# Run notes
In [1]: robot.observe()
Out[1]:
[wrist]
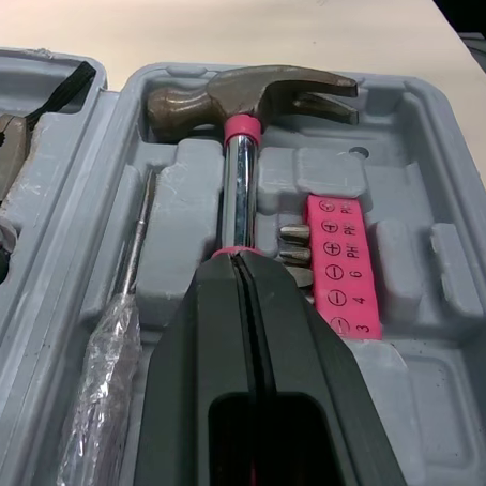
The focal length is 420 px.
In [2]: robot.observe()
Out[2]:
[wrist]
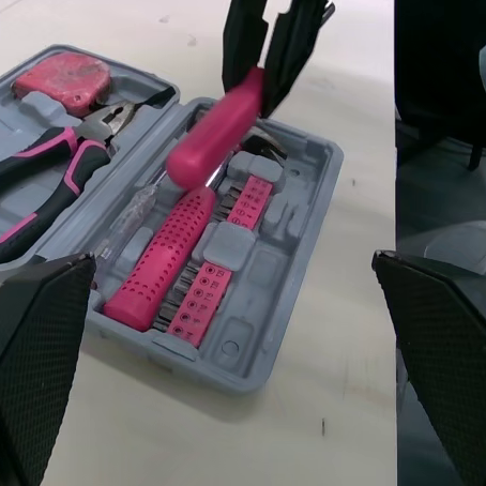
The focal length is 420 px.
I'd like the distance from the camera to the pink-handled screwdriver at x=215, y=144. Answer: 191 millimeters
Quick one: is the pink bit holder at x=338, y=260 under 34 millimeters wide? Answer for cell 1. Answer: yes
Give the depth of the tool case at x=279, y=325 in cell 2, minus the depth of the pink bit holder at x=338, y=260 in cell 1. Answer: 85 millimeters
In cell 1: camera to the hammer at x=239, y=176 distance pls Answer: 132 millimeters
